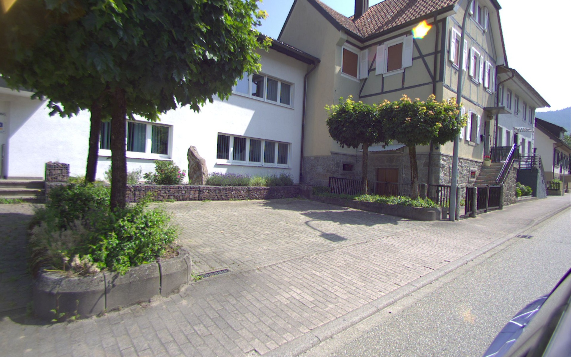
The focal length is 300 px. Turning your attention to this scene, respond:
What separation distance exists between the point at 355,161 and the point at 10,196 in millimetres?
12860

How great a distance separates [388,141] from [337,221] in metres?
4.96

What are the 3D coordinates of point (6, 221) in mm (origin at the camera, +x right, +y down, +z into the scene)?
(-5132, 826, 5501)

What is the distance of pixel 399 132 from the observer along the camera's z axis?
8.56 m

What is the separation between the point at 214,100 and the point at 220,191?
20.5ft

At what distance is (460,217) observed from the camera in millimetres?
9837

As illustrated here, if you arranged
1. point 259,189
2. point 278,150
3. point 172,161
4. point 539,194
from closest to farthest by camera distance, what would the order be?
point 172,161
point 259,189
point 278,150
point 539,194

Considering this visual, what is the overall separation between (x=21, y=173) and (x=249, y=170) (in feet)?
24.7

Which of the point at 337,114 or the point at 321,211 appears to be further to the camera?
the point at 337,114

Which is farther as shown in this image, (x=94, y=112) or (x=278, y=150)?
(x=278, y=150)

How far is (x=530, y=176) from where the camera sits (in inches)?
738

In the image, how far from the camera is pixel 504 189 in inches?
493

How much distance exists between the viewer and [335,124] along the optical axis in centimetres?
1050

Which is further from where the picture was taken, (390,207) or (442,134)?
(390,207)

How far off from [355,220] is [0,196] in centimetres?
871

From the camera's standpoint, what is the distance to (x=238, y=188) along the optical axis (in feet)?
35.7

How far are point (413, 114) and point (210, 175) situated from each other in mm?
7168

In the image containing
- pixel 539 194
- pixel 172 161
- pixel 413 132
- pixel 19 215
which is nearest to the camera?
pixel 19 215

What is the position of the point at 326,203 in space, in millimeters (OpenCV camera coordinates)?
(1704, 1046, 11093)

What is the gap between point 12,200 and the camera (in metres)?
6.88

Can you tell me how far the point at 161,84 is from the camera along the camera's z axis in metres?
3.00

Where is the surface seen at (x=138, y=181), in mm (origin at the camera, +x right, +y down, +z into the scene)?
(-4435, 190, 9126)

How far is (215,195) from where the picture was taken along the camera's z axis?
10231 millimetres
